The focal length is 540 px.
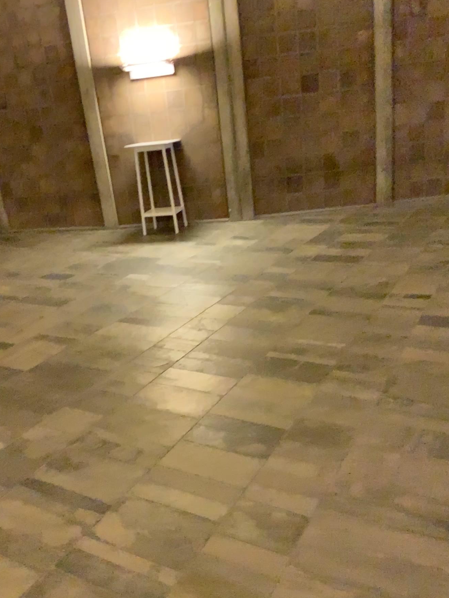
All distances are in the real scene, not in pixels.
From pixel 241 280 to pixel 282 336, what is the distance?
132 centimetres

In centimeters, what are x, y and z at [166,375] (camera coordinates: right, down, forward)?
(-34, 46, 327)

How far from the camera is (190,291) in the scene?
4712 mm

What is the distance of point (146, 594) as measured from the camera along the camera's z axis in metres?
1.75

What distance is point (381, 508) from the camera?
2.01 metres

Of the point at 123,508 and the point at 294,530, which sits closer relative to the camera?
the point at 294,530

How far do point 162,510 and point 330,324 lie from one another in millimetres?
1989

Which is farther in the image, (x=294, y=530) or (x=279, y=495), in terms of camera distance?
(x=279, y=495)

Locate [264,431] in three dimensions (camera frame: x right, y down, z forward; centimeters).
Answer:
(19, 63, 259)

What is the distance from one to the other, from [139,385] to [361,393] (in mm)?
1257

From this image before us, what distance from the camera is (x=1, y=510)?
2.22 meters

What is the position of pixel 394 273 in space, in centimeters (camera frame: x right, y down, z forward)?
(145, -22, 466)

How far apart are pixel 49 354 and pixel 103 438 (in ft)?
4.15

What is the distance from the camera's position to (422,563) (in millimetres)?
1757

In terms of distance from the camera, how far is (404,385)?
2847 mm

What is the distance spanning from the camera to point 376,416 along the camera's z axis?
2.60 metres

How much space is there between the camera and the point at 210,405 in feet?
9.45

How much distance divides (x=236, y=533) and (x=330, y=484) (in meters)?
0.44

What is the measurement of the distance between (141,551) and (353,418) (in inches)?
46.3

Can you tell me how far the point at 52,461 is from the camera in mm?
2510
